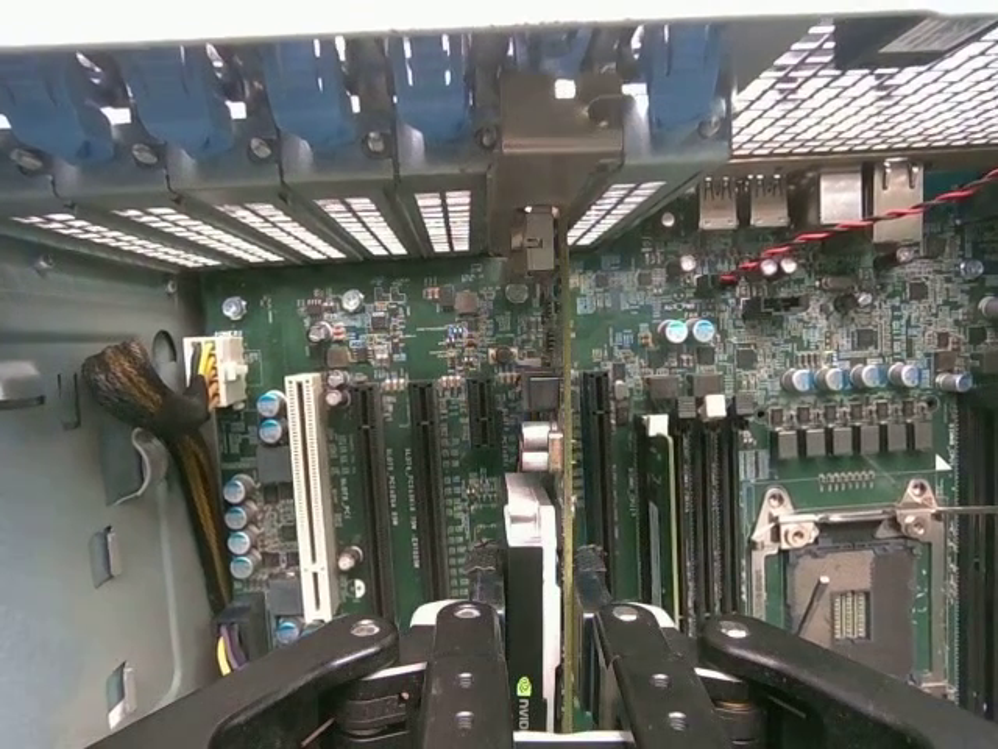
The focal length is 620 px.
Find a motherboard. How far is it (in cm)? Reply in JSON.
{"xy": [767, 436], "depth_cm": 22.8}
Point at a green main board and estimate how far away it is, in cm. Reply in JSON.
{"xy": [626, 289], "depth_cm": 22.2}
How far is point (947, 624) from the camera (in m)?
0.236
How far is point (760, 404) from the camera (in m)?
0.227
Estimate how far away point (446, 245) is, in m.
0.193
